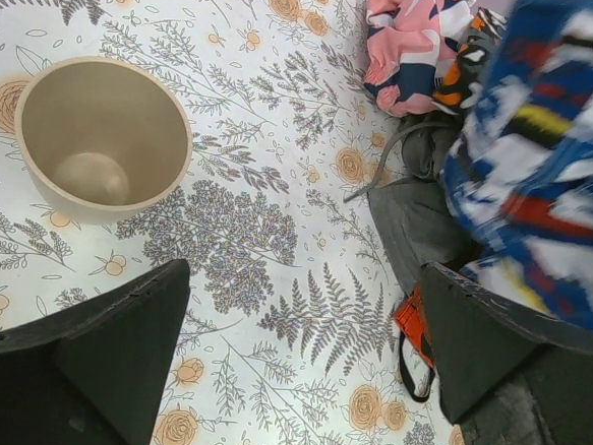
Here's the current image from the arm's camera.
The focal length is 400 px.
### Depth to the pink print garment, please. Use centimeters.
38.2

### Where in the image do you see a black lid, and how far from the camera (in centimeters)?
Not visible.

